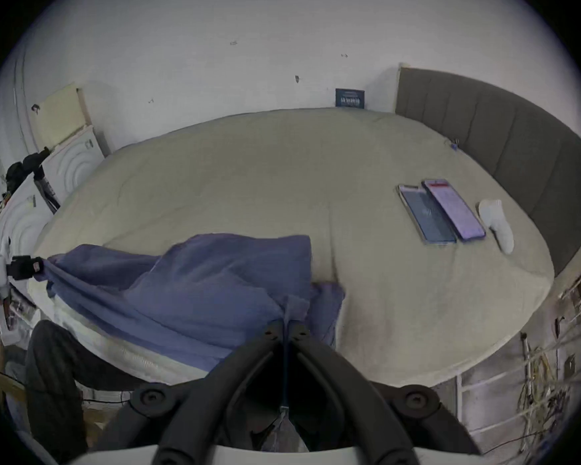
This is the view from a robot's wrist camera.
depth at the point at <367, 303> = 18.6 cm.
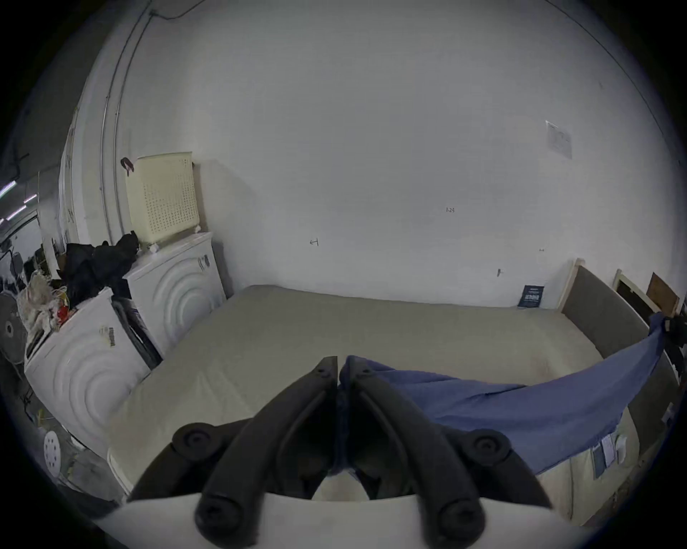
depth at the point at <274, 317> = 85.0 cm.
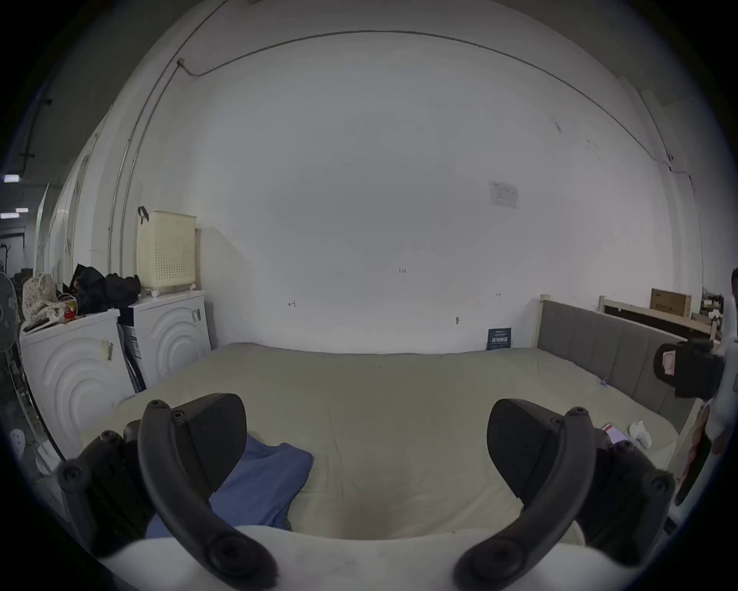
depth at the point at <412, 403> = 69.9 cm.
